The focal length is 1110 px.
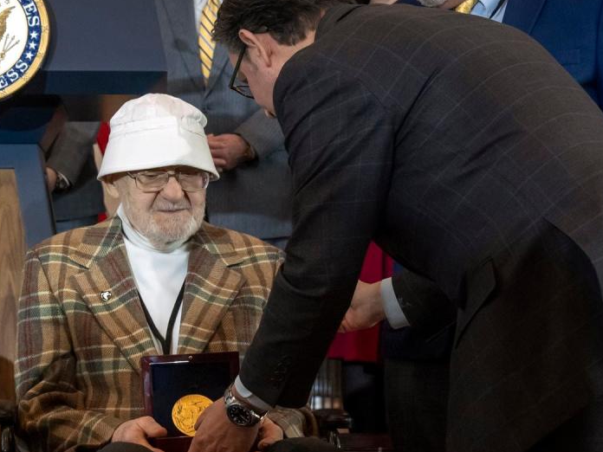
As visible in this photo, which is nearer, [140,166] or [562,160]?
[562,160]

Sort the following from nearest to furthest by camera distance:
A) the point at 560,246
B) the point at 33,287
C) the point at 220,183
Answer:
the point at 560,246 → the point at 33,287 → the point at 220,183

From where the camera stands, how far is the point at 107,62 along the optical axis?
2736mm

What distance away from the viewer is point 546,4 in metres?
2.75

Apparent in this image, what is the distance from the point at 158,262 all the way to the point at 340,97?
3.92 ft

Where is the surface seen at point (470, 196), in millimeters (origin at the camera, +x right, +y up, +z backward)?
(248, 43, -1645)

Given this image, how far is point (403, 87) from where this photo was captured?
1698 millimetres

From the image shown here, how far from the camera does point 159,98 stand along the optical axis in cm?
281

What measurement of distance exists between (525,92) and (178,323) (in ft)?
4.20

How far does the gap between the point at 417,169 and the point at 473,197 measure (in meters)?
0.10

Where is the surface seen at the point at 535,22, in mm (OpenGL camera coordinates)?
(572, 496, -2729)

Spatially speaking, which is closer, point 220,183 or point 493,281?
point 493,281

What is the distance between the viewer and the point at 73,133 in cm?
362

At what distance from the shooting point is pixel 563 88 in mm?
1696

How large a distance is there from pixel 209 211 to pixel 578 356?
1.85m

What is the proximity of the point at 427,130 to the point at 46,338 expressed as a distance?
122 centimetres

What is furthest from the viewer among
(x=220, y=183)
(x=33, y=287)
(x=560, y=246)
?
(x=220, y=183)

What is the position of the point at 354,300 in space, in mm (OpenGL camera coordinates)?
(119, -166, -2493)

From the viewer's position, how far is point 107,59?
2.74 m

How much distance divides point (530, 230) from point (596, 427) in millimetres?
288

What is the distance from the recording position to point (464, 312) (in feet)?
5.48

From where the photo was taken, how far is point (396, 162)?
1724 mm

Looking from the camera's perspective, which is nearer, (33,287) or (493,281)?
(493,281)
